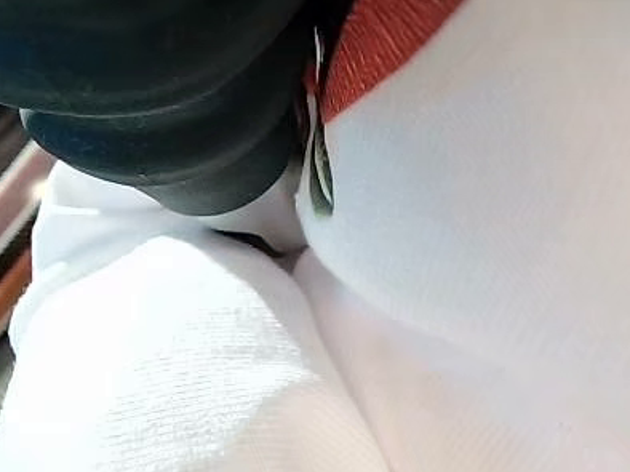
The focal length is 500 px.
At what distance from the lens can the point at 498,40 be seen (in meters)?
0.069

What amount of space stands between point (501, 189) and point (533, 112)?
0.038ft

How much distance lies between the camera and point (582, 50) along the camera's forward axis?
0.066m

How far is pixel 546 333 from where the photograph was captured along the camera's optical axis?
0.077 m

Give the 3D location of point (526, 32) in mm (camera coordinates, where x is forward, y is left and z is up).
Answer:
(68, -29, 28)

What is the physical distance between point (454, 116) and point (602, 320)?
0.037 metres

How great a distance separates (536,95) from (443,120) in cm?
1.3

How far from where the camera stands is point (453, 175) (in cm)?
7.6

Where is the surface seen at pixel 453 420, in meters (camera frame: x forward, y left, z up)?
(0.081, -0.022, -0.029)

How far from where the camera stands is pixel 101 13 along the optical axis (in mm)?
61

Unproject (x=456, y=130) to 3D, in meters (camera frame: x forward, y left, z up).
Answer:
(0.075, -0.021, 0.016)

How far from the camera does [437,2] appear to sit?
71 mm

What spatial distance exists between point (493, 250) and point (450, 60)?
0.029 metres

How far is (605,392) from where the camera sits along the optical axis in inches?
3.07

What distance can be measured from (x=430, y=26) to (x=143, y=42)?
0.040 meters

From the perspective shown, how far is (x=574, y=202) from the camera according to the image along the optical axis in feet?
0.230

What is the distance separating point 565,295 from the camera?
0.244 feet

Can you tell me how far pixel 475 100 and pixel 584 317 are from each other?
3.6cm
